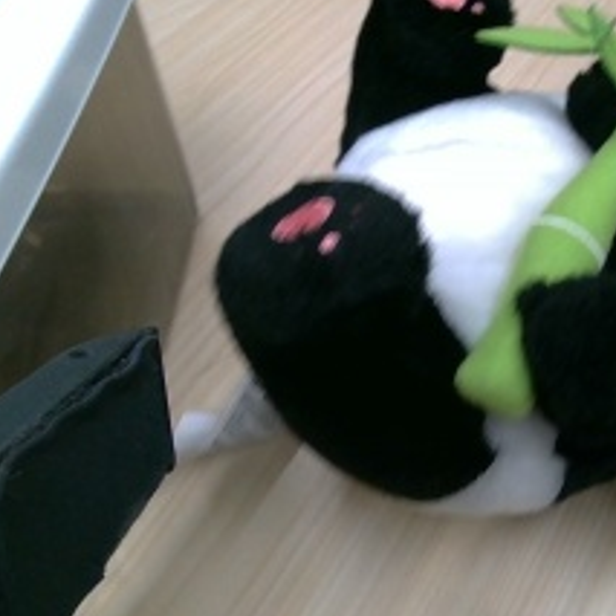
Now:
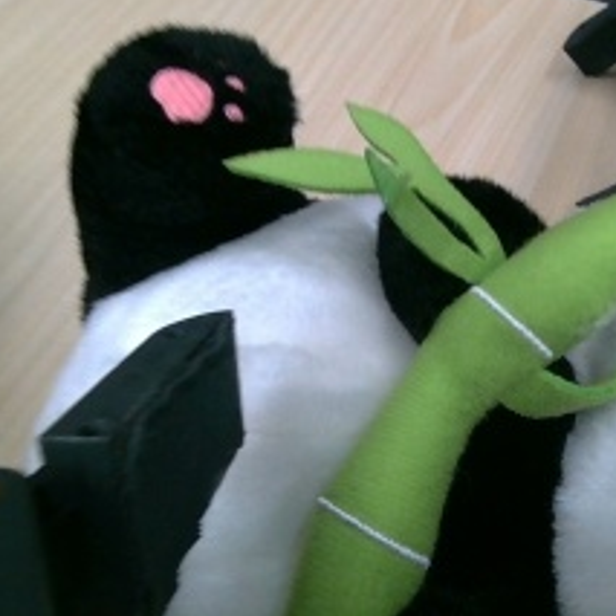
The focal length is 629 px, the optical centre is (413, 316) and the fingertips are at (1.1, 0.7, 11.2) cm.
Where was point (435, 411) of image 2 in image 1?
[615, 174]
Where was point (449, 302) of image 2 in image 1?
out of view
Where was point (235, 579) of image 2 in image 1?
[472, 274]
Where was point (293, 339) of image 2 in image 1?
[510, 143]
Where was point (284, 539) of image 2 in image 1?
[507, 250]
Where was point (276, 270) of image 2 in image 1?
[497, 110]
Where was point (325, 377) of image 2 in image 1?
[535, 164]
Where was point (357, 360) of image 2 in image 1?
[556, 157]
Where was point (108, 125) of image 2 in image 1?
[396, 8]
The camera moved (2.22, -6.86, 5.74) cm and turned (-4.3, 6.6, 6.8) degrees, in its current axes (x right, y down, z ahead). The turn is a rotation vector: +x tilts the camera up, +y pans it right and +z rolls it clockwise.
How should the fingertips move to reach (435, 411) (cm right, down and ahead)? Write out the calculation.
In image 1: (615, 174)
Lens distortion: small
With the camera's turn undone = (615, 174) rotated by (4.3, -6.6, -6.8) degrees = (520, 110)
Shift in y = 110 - 411 = -301 px
Pixels from centre = 110 - 316 = -206 px
Depth = (focal length * move down - pixels from centre * move ahead) / shift = (629 * (-6.86) - (-206) * 5.74) / (-301) = (-4314.94 - (-1182.44)) / (-301) = -3132.5 / (-301) = 10.4 cm
Right of the camera = (x - centre x) * depth / focal length = (435 - 413) * 10.4 / 629 = 0.4 cm
Down from the camera = (y - centre y) * depth / focal length = (411 - 316) * 10.4 / 629 = 1.6 cm
From the fingertips = (right, down, depth) - fingertips = (0.4, 1.6, 10.4) - (1.1, 0.7, 11.2) = (-0.7, 0.9, -0.8) cm
Is that point where the fingertips would close? yes
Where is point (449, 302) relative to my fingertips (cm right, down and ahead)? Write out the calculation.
In image 1: out of view, so can't triangulate
Estimated depth ~ 11.7 cm
Right of the camera = (x - centre x) * depth / focal length = (449 - 413) * 11.7 / 629 = 0.7 cm
Down from the camera = (y - centre y) * depth / focal length = (302 - 316) * 11.7 / 629 = -0.3 cm
From the fingertips = (right, down, depth) - fingertips = (0.7, -0.3, 11.7) - (1.1, 0.7, 11.2) = (-0.4, -1.0, 0.5) cm
Is that point where the fingertips would close? maybe
